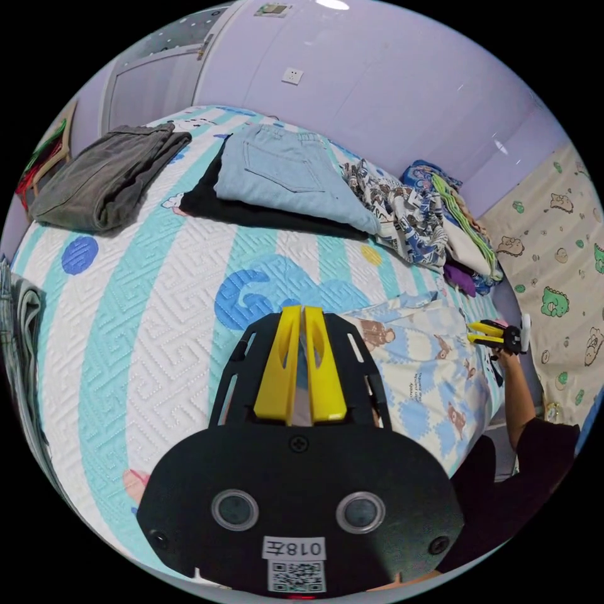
The camera sees the blanket located at <434, 371> at a depth of 31.1 centimetres.
Comparing how far the spot at <279, 159> and the bed located at <157, 302> are from the camera, the farther is the spot at <279, 159>.
The distance from the camera to the spot at <224, 309> comes out to 20.8 centimetres.
In terms of distance to the camera, between the spot at <333, 418> and the spot at <375, 294> the larger belongs to the spot at <375, 294>.
The straight-line distance between the blanket located at <434, 371> and the spot at <333, 418> is 38.4 centimetres.
